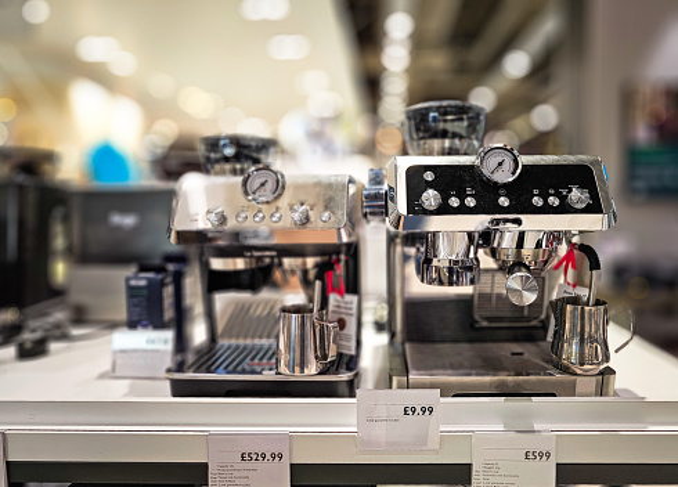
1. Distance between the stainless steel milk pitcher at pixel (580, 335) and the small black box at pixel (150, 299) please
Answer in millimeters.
Straight line: 708 mm.
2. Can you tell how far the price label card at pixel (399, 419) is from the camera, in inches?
I'd estimate 47.6 in.
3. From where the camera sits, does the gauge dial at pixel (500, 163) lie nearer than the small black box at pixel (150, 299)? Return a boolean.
true
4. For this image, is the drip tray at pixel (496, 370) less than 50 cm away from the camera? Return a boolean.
false
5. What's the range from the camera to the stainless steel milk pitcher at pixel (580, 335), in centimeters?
Around 124.7 cm.
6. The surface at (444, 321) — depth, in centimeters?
Close to 142.5 cm.
